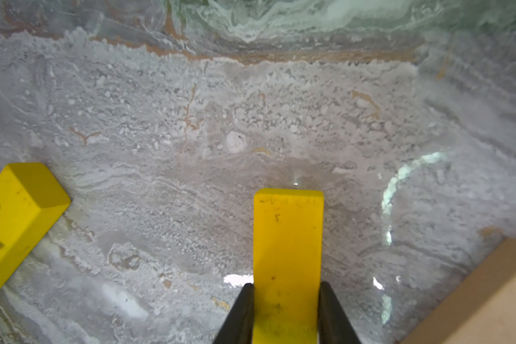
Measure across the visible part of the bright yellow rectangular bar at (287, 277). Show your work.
Actual span: about 2.9 cm
Edges: (253, 276), (320, 278)
Apparent span = sqrt((320 - 253)^2 + (278 - 276)^2) = 67 px
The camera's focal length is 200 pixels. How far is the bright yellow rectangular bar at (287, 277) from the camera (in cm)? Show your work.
Depth = focal length * actual span / apparent span = 200 * 2.9 / 67 = 8.7 cm
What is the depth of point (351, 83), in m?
0.091
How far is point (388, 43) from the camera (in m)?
0.087
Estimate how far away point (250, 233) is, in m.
0.105
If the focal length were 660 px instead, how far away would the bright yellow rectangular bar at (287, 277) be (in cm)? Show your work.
Depth = focal length * actual span / apparent span = 660 * 2.9 / 67 = 28.6 cm
